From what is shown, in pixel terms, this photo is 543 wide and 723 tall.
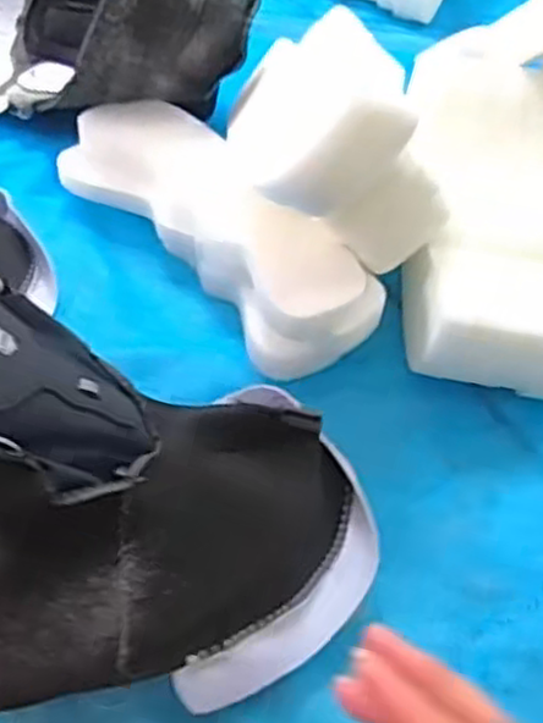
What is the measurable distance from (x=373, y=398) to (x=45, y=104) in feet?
1.106

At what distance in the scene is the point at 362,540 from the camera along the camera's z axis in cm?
43.1

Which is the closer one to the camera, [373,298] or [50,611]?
[50,611]

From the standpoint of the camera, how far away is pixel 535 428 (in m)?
0.540

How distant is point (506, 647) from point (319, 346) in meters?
0.197

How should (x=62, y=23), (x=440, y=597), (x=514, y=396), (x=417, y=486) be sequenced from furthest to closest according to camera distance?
(x=62, y=23) > (x=514, y=396) > (x=417, y=486) > (x=440, y=597)

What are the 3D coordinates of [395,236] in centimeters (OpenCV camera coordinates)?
(7.3, -7.3, 52.2)

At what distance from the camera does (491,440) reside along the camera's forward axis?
52.6 cm

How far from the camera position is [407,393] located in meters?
0.536

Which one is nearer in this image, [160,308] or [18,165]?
[160,308]

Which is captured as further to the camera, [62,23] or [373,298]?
[62,23]

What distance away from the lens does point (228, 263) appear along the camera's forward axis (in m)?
0.562

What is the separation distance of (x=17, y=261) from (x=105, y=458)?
0.847ft

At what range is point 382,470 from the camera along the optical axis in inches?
19.41

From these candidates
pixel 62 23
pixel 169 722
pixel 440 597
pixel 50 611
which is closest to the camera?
pixel 50 611

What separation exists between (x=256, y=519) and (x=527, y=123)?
0.375 metres

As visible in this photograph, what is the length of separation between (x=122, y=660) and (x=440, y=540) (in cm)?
19.5

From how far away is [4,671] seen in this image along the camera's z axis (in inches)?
13.64

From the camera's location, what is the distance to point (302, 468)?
1.402ft

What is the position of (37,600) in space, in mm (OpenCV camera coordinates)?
(-96, 98, 340)

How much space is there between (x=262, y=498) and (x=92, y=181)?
0.313 m

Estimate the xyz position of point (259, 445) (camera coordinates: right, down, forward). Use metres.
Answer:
(-0.006, 0.041, 0.412)

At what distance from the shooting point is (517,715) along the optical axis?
417 mm
